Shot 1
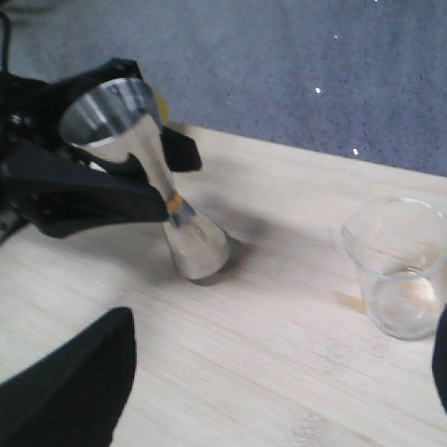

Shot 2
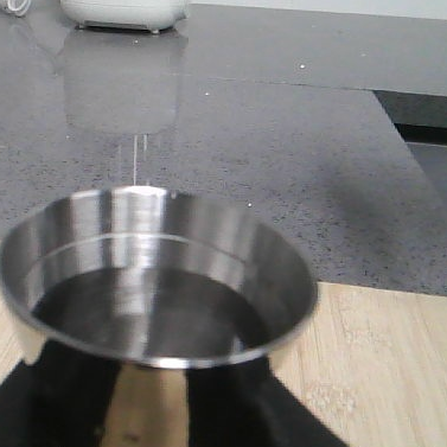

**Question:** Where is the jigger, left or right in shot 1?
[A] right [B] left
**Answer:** B

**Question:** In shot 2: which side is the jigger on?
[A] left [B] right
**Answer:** A

